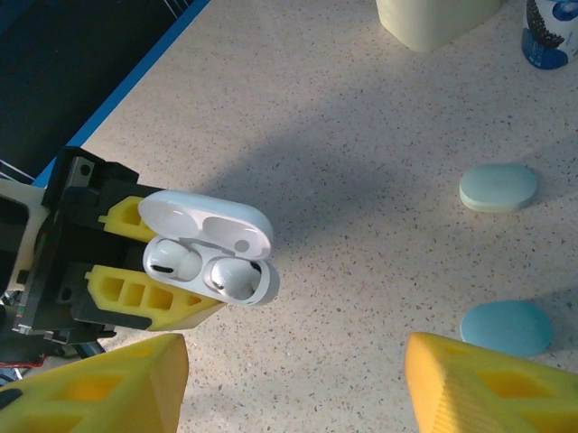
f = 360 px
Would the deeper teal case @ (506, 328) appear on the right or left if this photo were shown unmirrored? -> Right
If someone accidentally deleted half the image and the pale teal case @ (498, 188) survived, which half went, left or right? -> Left
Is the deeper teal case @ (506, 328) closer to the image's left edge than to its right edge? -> No
